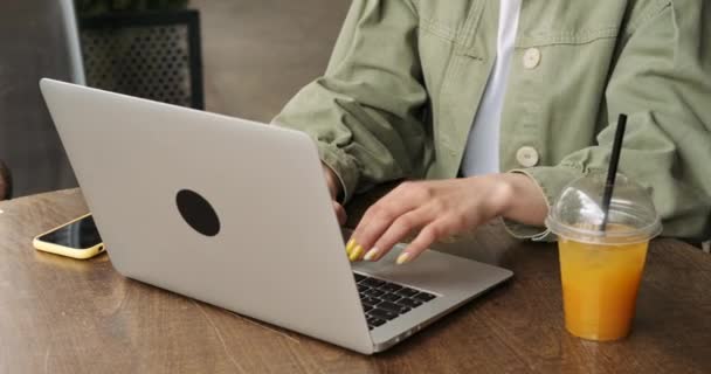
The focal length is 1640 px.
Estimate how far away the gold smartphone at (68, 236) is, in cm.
175.8
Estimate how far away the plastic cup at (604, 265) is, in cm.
150.3
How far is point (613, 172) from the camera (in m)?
1.48
